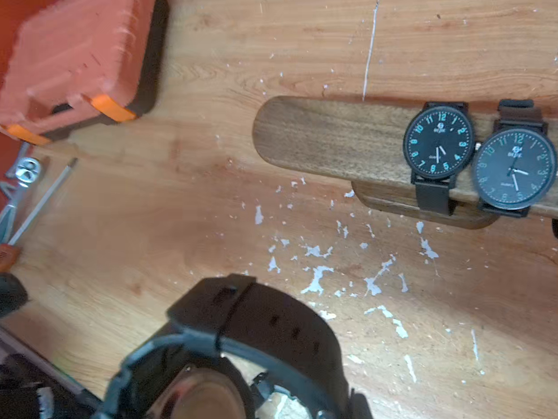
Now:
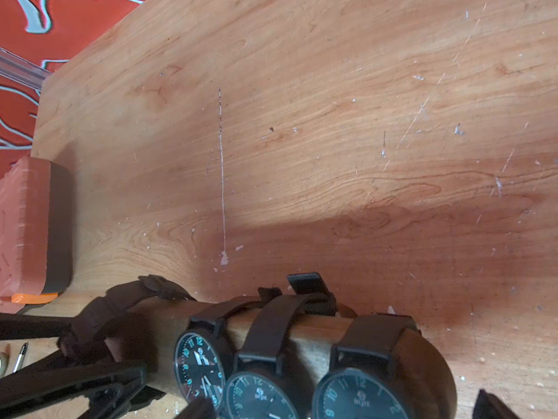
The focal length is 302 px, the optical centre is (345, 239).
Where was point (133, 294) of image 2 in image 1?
moved
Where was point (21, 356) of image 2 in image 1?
[67, 171]
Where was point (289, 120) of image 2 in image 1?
[460, 13]
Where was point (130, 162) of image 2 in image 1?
[253, 12]
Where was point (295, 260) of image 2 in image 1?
hidden
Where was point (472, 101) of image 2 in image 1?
out of view
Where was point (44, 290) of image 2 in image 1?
[130, 104]
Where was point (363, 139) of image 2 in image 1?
[538, 44]
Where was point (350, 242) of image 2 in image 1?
hidden
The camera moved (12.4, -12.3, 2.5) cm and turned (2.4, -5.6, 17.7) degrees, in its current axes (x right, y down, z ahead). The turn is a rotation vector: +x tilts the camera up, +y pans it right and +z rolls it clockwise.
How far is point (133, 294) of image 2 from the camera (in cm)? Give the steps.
In image 1: it moved, so can't triangulate
Depth by eye: about 18.8 cm
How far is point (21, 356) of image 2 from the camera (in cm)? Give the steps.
In image 1: (67, 171)
Lens distortion: small, but non-square pixels can throw off triangulation
Depth by eye: about 46.0 cm
